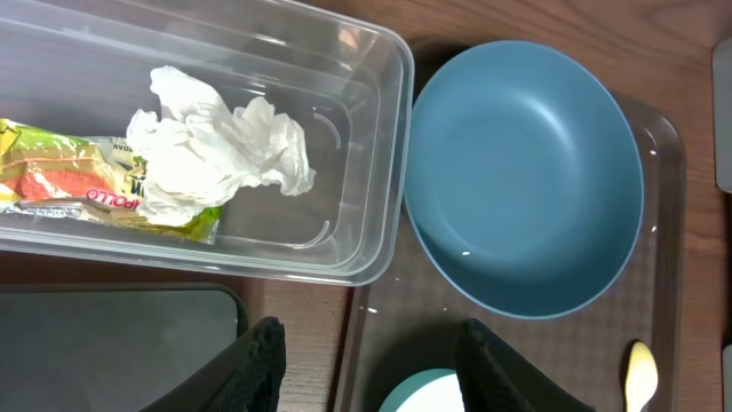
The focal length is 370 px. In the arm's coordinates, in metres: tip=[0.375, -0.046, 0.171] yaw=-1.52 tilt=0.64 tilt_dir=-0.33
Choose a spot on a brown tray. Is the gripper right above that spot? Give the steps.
Brown tray: at (410, 309)
Going straight down, the gripper lands at: (299, 285)
Gap right in the image: about 0.083 m
Gap up in the image: about -0.019 m
Image right, in the arm's axes = (cos(yaw), sin(yaw)) = (cos(-1.52), sin(-1.52)) = (0.051, -0.999)
Image up, in the arm's axes = (-sin(yaw), cos(yaw)) = (0.999, 0.051)
Move = gap right * image right + gap up * image up = 0.083 * (0.051, -0.999) + (-0.019) * (0.999, 0.051) = (-0.015, -0.084) m
New position = tip + move = (0.375, -0.046) + (-0.015, -0.084) = (0.360, -0.130) m
Length of the move = sqrt((-0.015)^2 + (-0.084)^2) = 0.085 m
Lined up (within 0.02 m)? 0.085 >= 0.02, so no
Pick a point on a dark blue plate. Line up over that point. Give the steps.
Dark blue plate: at (524, 192)
Going straight down, the gripper lands at: (299, 285)
Gap right in the image: about 0.185 m
Gap up in the image: about 0.076 m
Image right, in the arm's axes = (cos(yaw), sin(yaw)) = (cos(-1.52), sin(-1.52)) = (0.051, -0.999)
Image up, in the arm's axes = (-sin(yaw), cos(yaw)) = (0.999, 0.051)
Move = gap right * image right + gap up * image up = 0.185 * (0.051, -0.999) + 0.076 * (0.999, 0.051) = (0.085, -0.181) m
New position = tip + move = (0.375, -0.046) + (0.085, -0.181) = (0.460, -0.227) m
Length of the move = sqrt(0.085^2 + (-0.181)^2) = 0.200 m
Lined up to begin with (within 0.02 m)? 0.200 >= 0.02, so no
